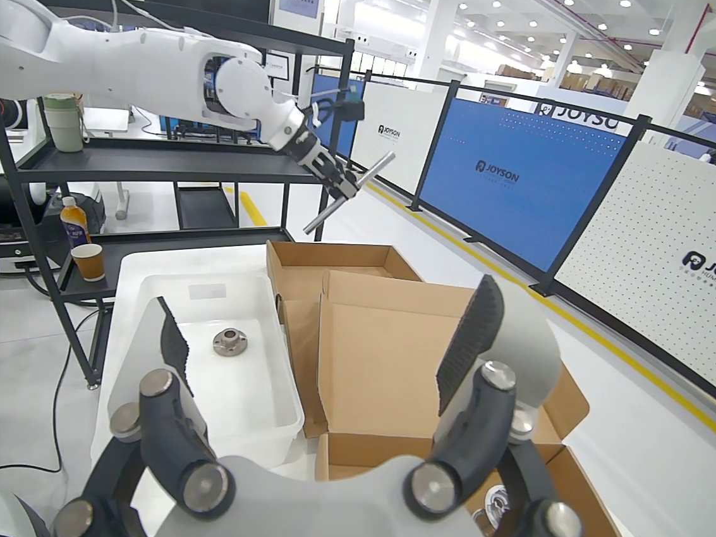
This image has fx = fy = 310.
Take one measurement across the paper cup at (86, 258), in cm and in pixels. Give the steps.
Actual size ≈ 12.7 cm
Edges: (85, 244), (90, 280)
Size in pixels = sqrt((90 - 85)^2 + (280 - 244)^2) = 36 px
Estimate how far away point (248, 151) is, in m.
1.099
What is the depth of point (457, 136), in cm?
249.3
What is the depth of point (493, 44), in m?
4.852
